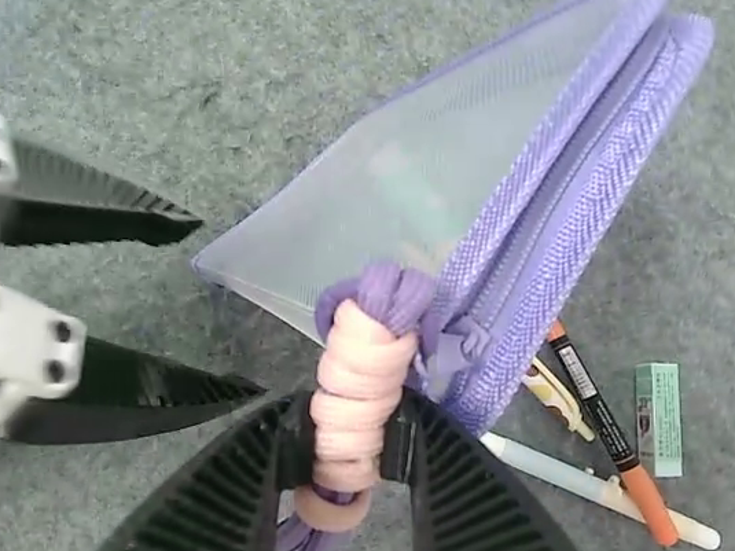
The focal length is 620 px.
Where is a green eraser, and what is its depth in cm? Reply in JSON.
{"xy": [658, 418], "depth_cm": 32.6}
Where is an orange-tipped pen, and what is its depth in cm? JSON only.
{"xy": [598, 423], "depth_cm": 32.3}
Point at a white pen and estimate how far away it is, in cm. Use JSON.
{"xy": [585, 487], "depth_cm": 32.1}
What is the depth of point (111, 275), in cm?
30.6
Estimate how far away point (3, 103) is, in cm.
31.2
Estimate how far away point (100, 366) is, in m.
0.162
